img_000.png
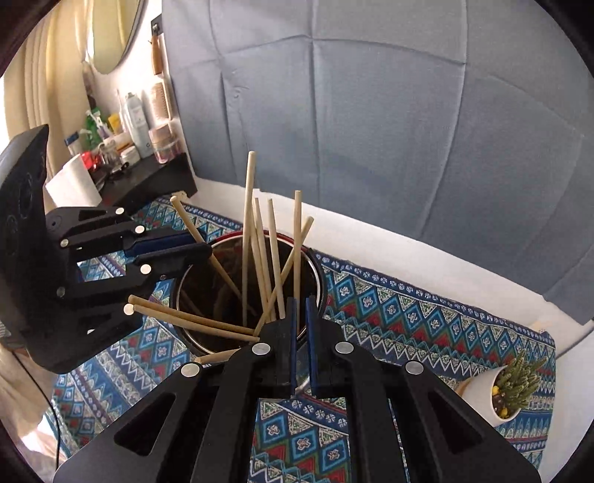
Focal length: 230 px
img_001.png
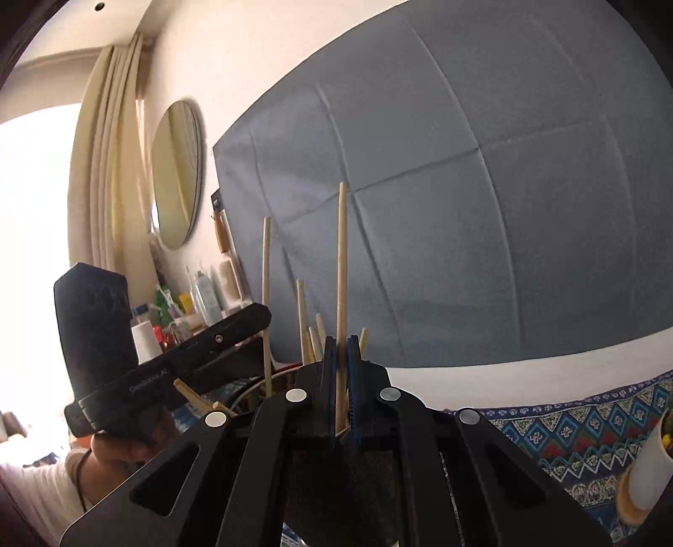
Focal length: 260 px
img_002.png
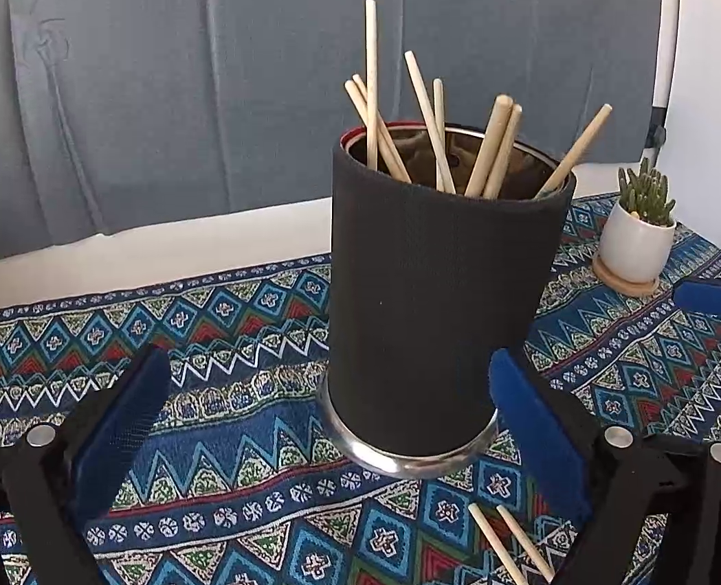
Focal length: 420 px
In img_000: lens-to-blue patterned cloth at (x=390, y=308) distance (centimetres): 29.9
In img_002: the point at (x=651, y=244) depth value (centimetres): 33.5
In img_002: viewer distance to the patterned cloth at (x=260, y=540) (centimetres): 18.6
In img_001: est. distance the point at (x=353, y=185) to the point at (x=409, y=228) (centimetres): 11.4
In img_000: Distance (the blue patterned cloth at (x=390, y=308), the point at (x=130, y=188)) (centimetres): 61.2
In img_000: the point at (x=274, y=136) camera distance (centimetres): 37.6
